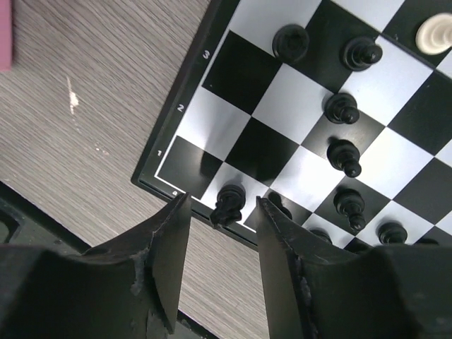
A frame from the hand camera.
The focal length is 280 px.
In the left-right direction, the white pawn is displaced from the claw by 9 cm right.
To be level with the board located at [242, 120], the gripper must still advance 4 cm.
Relative to my fingers, the board is on my right.
Looking through the camera, the white pawn is about 12 cm away.
